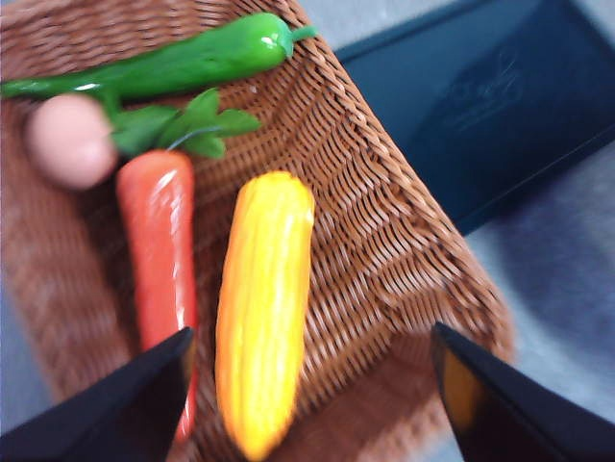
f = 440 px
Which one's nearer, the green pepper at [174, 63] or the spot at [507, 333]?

the spot at [507, 333]

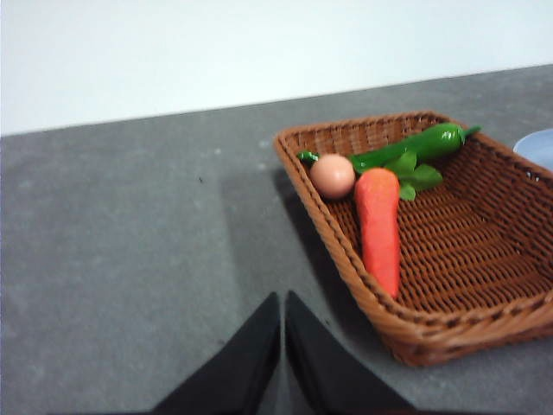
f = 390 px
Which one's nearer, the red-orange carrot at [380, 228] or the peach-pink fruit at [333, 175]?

the red-orange carrot

